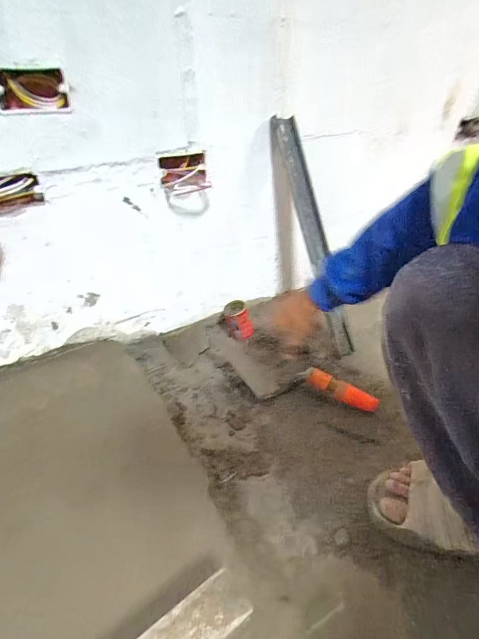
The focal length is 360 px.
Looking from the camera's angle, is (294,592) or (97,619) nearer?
(294,592)

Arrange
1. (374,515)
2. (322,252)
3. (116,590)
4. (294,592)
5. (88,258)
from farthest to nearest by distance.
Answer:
(322,252) → (88,258) → (116,590) → (374,515) → (294,592)

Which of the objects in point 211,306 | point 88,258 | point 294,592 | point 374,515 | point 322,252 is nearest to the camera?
point 294,592

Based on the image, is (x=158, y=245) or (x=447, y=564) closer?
(x=447, y=564)

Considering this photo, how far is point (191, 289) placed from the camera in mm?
850

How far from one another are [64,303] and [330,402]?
558mm

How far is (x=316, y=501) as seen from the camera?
0.531 m

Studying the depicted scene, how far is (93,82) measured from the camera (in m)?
0.602

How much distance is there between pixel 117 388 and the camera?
68.1cm

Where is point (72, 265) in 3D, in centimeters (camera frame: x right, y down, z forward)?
(-32.5, -10.6, 69.8)

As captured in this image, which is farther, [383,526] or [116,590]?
[116,590]

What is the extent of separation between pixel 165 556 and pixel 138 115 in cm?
77.1

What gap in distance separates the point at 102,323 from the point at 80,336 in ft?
0.172

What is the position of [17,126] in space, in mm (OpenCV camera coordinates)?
(-358, -312, 578)

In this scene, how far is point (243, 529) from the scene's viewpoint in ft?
1.625

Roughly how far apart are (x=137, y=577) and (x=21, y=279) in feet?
1.799

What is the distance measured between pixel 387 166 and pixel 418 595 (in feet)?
3.782

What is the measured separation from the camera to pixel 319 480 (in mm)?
556

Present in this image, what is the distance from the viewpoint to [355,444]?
60.8 cm

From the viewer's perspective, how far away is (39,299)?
694mm

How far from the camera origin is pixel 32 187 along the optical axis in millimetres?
620

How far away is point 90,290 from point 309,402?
491 millimetres

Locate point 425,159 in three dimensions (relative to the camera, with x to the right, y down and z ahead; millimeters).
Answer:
(655, -566, 1265)
